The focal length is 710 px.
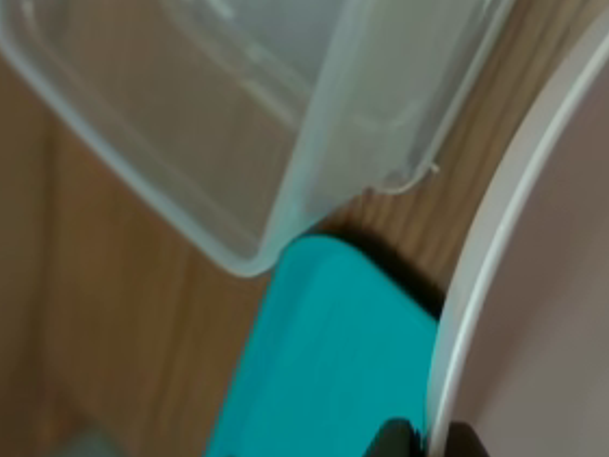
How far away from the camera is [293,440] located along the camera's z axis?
498mm

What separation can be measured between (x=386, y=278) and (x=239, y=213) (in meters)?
0.109

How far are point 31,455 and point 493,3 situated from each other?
83.8 centimetres

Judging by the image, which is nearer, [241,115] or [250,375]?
[241,115]

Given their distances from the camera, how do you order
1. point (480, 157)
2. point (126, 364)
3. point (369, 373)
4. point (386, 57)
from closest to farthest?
point (386, 57)
point (480, 157)
point (369, 373)
point (126, 364)

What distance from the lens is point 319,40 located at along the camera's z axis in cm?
33.9

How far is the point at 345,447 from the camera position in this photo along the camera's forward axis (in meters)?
0.458

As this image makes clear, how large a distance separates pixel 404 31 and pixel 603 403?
15.3 cm

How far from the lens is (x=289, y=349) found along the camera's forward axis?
0.460 metres

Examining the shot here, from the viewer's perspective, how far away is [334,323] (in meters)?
0.418

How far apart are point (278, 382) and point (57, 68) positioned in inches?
9.90

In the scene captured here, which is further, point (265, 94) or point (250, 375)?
point (250, 375)

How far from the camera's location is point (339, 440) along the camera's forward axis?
0.461 metres

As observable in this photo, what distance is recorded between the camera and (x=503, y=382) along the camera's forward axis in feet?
0.329

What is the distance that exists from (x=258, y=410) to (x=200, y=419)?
89 millimetres

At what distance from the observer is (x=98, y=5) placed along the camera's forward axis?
35.0 cm

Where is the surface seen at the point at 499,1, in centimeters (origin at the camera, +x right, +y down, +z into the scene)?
(7.7, -9.0, 26.7)

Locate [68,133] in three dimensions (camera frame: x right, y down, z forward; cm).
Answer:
(-17.3, -7.2, 56.0)

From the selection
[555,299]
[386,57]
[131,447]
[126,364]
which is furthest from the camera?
[131,447]

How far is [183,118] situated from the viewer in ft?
1.084

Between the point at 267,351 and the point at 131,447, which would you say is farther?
the point at 131,447

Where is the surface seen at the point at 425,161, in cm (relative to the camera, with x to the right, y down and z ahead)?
(5.7, -3.1, 32.0)

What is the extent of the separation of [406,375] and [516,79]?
186mm
